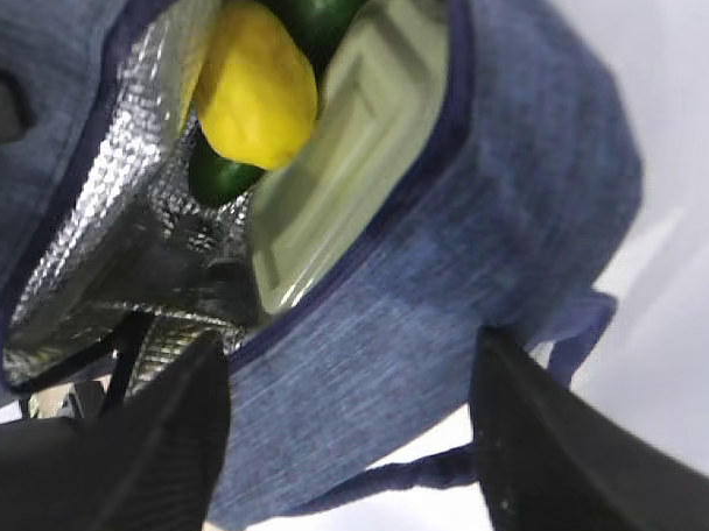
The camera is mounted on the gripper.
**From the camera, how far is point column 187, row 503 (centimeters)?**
I'd estimate 9.4cm.

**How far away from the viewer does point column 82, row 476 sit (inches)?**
About 2.7in.

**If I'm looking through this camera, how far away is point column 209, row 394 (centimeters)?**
Estimated at 10.4cm.

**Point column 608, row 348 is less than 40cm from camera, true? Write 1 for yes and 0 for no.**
1

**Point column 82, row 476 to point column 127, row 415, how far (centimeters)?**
~1.6cm

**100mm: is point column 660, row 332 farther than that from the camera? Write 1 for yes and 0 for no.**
1

